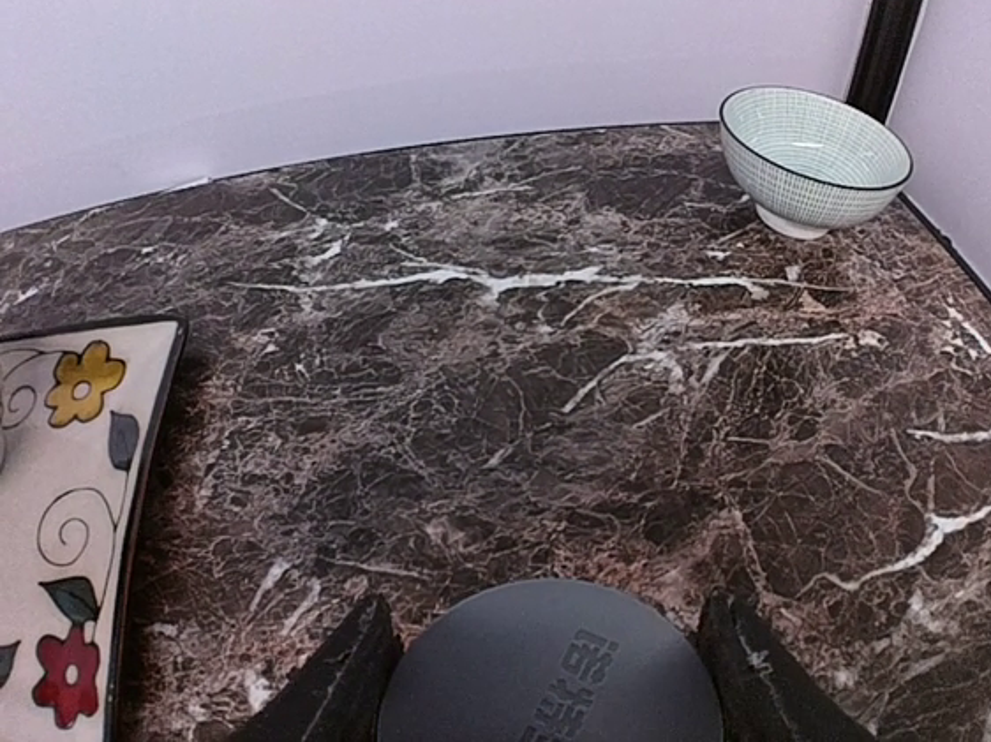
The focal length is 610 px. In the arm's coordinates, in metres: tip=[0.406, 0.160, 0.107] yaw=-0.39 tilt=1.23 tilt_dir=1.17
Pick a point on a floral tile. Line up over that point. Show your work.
Floral tile: at (83, 390)
Spot straight below the gripper: (549, 627)
Offset right in the picture ≈ -0.221 m
Offset up in the picture ≈ 0.109 m
Picture right, in the arm's axes = (cos(yaw), sin(yaw)) = (cos(-0.39), sin(-0.39)) = (0.925, -0.380)
Picture up, in the arm's axes = (-sin(yaw), cos(yaw)) = (0.380, 0.925)
Move = offset right * picture right + offset up * picture up = -0.221 * (0.925, -0.380) + 0.109 * (0.380, 0.925) = (-0.163, 0.185) m
New position = tip + move = (0.406, 0.160) + (-0.163, 0.185) = (0.243, 0.345) m
Length of the move = sqrt((-0.163)^2 + 0.185^2) = 0.247 m
Lined up before moving (within 0.02 m)? 0.247 >= 0.02, so no
